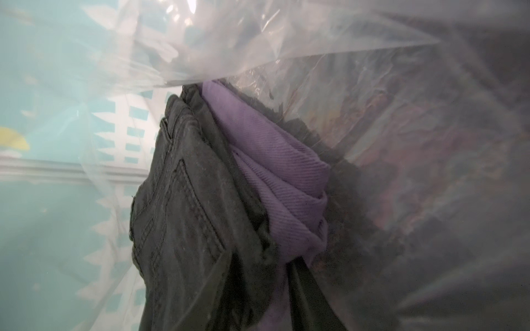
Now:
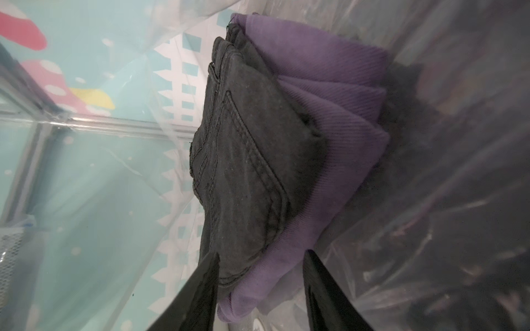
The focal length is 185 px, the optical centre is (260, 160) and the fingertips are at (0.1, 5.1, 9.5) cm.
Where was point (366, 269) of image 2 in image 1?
out of view
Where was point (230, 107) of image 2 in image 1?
[183, 180]
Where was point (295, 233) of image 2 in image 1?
out of view
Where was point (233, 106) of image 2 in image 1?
[187, 180]
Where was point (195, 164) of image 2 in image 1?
[137, 226]
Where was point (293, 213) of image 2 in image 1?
[253, 322]
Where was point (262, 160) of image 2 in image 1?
[224, 252]
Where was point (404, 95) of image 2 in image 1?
[347, 199]
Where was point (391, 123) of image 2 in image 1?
[339, 222]
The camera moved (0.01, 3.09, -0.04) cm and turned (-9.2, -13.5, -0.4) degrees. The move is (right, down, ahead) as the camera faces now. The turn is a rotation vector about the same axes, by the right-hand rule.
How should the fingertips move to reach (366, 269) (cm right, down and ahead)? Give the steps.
In image 1: out of view, so can't triangulate
Depth by eye ≈ 9.3 cm
Right of the camera ≈ 5.3 cm
Down from the camera ≈ 5.2 cm
From the fingertips = (right, down, depth) − fingertips = (5.3, 5.2, 9.3) − (0.1, 5.1, 9.5) = (5.2, 0.1, -0.2) cm
If I closed now, would that point be between the fingertips? no
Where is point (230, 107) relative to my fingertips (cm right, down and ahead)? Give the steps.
In image 1: (183, 180)
Lens distortion: small, but non-square pixels can throw off triangulation
Depth by eye ≈ 14.1 cm
Right of the camera ≈ -2.3 cm
Down from the camera ≈ -3.7 cm
From the fingertips = (right, down, depth) − fingertips = (-2.3, -3.7, 14.1) − (0.1, 5.1, 9.5) = (-2.4, -8.8, 4.6) cm
If I closed now, would that point be between the fingertips? no
